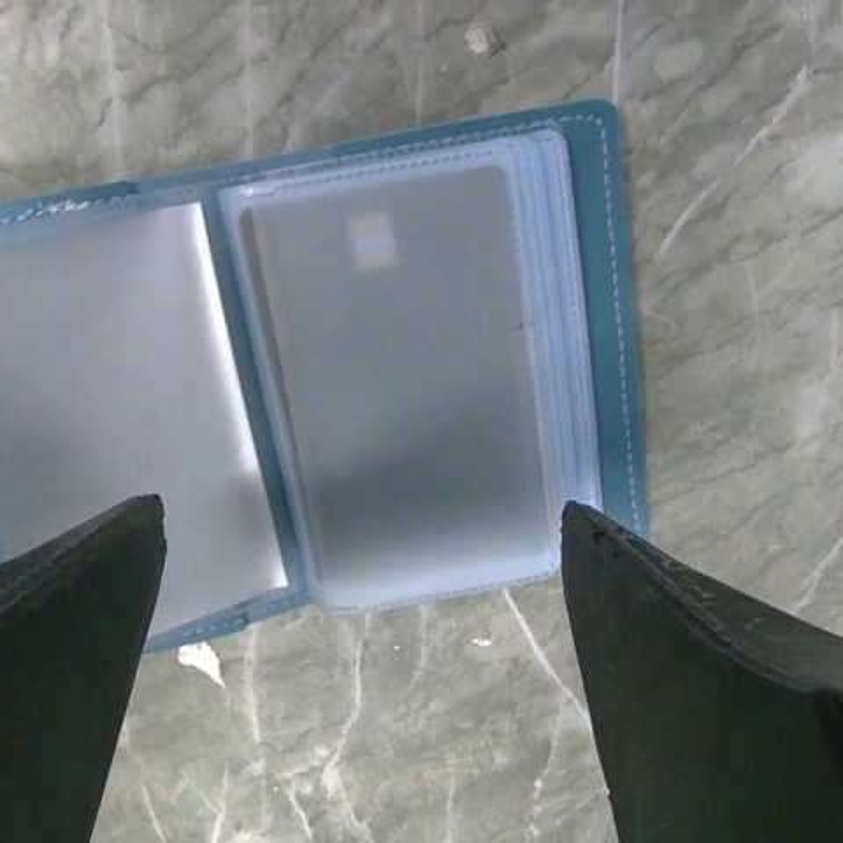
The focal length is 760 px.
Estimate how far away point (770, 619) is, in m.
0.088
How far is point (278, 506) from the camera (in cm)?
17.2
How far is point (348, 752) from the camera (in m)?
0.209
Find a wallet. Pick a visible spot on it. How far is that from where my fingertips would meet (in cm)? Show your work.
Where the fingertips would meet: at (360, 515), depth ≈ 14.9 cm
Wallet: at (302, 341), depth ≈ 15.7 cm
Forward = object depth - fingertip depth = 15.7 - 14.9 = 0.8 cm
Right of the fingertips ≈ -1.2 cm
Down from the fingertips ≈ -3.5 cm
Distance = √(forward² + right² + down²) = √(0.8² + (-1.2)² + (-3.5)²) = 3.8 cm
